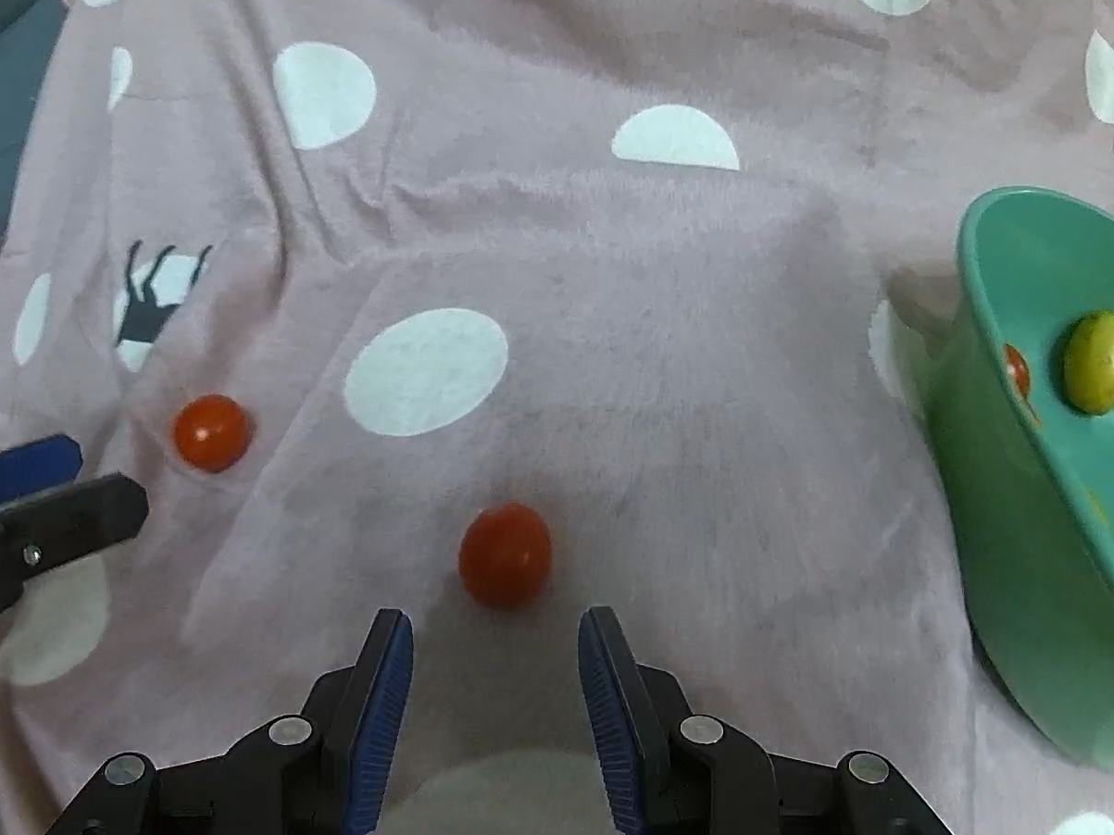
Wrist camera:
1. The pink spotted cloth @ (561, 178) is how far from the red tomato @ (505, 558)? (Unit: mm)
Roughly 183mm.
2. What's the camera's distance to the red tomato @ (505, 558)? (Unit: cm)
Roughly 15cm.
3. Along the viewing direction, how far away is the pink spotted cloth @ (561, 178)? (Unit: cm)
Roughly 24cm.
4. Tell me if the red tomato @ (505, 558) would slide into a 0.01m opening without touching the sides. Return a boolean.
False
